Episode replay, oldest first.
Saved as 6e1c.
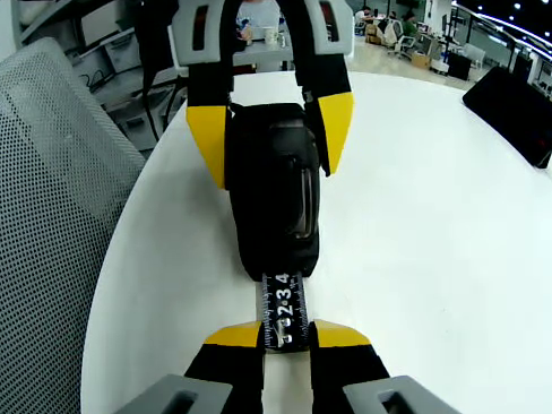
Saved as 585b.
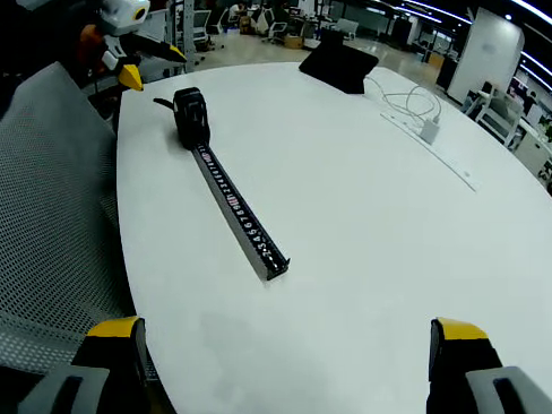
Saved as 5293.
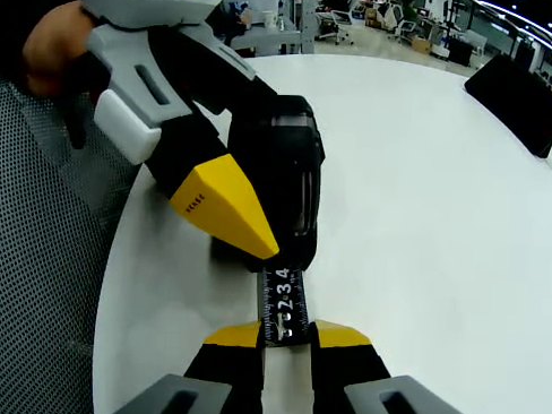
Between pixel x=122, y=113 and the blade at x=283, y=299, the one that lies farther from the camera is the blade at x=283, y=299.
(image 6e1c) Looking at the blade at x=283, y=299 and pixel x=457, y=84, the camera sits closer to the blade at x=283, y=299.
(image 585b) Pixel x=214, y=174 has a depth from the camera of 30.3 cm.
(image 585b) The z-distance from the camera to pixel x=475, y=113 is 228.9 cm.
